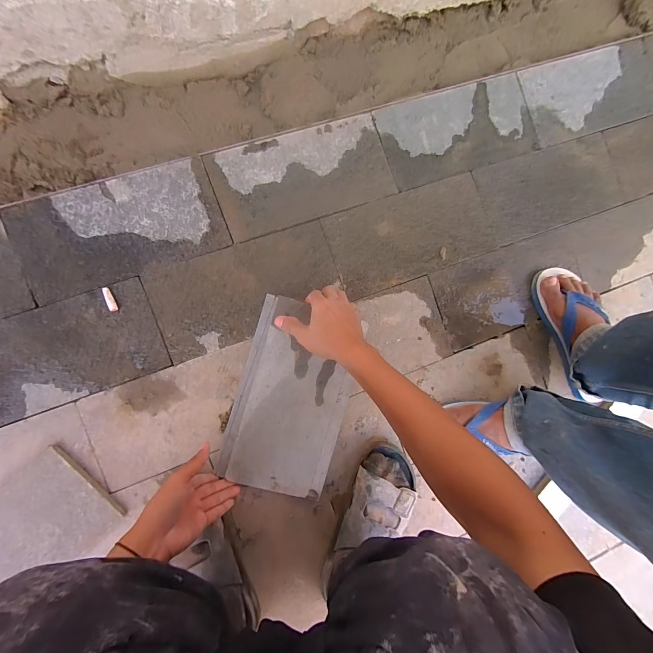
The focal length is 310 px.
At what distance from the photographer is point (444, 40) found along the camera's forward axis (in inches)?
24.34

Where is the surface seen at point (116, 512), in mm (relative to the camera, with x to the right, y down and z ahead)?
(-316, 279, 471)

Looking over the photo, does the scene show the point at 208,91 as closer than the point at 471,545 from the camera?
No

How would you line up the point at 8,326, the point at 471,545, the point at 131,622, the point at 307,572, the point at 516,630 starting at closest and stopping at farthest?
the point at 516,630 → the point at 131,622 → the point at 471,545 → the point at 8,326 → the point at 307,572

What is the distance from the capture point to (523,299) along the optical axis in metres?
0.599

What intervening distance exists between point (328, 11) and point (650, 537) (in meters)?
0.778

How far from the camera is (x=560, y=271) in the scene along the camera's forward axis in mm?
589

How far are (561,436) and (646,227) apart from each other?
534 millimetres

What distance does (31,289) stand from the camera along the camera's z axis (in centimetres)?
47.1

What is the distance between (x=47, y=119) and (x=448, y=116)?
2.222 feet

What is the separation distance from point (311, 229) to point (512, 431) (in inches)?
18.28

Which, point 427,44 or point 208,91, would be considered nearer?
point 208,91

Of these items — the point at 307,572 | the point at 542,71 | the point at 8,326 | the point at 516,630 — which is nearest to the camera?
the point at 516,630

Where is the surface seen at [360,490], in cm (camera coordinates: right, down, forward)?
(5.4, 25.8, 49.3)

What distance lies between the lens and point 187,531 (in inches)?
14.84

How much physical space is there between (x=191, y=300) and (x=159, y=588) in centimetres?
37.5

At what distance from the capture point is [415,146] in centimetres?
56.6

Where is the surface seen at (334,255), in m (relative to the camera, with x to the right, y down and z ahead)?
(0.013, -0.121, 0.536)

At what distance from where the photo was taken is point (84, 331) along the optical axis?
478mm

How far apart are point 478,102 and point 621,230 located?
1.274ft

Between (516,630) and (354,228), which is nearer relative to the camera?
(516,630)

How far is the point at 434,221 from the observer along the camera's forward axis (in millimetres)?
568

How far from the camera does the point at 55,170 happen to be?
50.5cm
